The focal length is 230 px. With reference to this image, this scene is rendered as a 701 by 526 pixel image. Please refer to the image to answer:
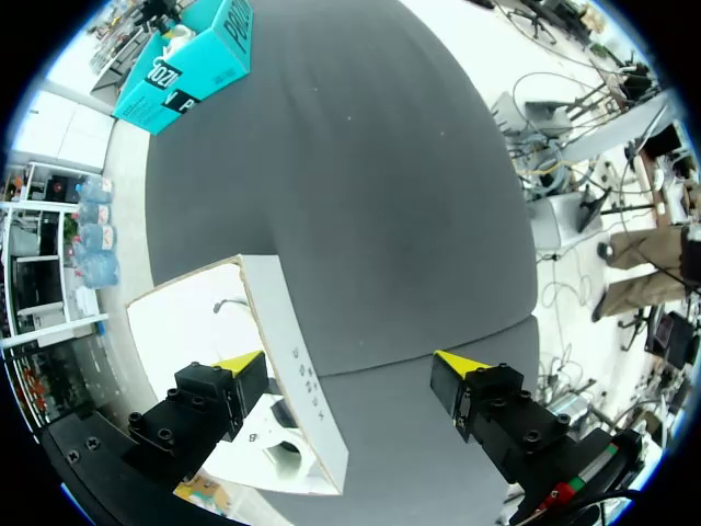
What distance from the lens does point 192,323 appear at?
13.07 inches

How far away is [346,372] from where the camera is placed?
1.048ft

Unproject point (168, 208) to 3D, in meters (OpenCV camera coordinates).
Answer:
(-0.359, -0.118, 0.338)

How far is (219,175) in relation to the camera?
1.059 feet

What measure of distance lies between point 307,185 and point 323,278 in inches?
5.28

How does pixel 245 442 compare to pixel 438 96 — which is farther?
pixel 438 96

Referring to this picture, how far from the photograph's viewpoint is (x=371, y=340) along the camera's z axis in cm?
31.3

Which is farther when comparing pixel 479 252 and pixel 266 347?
pixel 479 252

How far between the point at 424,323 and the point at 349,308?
0.107 m

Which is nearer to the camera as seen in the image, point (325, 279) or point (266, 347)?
point (266, 347)

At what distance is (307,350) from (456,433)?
312mm

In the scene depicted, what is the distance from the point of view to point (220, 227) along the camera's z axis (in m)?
0.326

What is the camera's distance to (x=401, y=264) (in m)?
0.304

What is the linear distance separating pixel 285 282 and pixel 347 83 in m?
0.340

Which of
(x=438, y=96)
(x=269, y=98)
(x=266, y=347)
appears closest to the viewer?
(x=266, y=347)

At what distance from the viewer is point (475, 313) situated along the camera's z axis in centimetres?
29.8

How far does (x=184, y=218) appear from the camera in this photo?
0.334m

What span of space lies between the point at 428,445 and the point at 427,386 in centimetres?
14.5

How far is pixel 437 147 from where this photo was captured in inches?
11.42

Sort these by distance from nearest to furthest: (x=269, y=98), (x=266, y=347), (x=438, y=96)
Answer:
(x=266, y=347), (x=438, y=96), (x=269, y=98)

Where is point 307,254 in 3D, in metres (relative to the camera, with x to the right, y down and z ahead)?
(-0.061, -0.020, 0.315)

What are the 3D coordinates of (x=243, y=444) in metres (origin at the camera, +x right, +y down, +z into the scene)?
(-0.157, 0.256, 0.239)

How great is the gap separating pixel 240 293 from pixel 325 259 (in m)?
0.140
